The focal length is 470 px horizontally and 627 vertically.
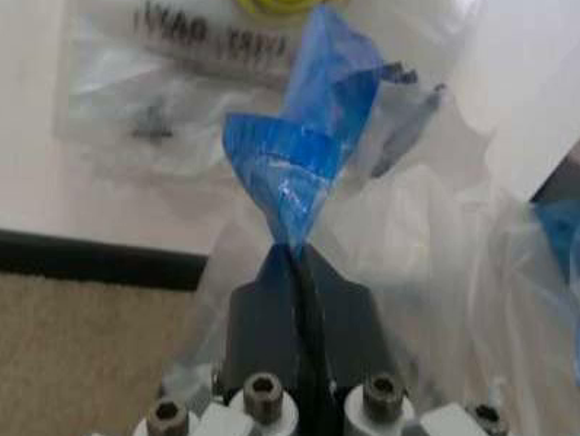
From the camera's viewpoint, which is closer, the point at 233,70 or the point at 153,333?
the point at 233,70

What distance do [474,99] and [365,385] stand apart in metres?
0.561

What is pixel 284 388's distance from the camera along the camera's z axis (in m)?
0.092

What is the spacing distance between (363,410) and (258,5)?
13.29 inches

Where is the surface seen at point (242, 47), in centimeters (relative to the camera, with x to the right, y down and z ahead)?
(-4.0, -10.6, 40.3)

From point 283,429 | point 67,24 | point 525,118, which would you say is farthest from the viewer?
point 525,118

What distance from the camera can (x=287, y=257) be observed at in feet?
0.436

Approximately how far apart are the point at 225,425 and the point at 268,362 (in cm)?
2.3

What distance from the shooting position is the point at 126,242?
56.4cm

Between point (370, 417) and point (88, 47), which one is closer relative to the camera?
point (370, 417)

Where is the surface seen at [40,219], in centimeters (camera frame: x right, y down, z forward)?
(-27.7, 0.1, 50.4)

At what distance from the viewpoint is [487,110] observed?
0.612 metres

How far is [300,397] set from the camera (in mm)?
96

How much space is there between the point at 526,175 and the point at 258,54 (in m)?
0.476

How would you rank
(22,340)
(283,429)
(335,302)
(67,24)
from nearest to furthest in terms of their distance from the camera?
(283,429)
(335,302)
(67,24)
(22,340)

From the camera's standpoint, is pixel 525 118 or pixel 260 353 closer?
pixel 260 353

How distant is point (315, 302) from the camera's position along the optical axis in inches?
4.52

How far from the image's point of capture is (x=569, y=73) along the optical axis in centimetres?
61.5

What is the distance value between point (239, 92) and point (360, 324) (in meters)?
0.343

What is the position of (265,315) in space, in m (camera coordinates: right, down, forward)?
(-0.006, 0.017, 0.110)

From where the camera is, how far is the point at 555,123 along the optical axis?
2.172ft

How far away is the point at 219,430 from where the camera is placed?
0.246 ft

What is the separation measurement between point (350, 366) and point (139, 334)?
515mm
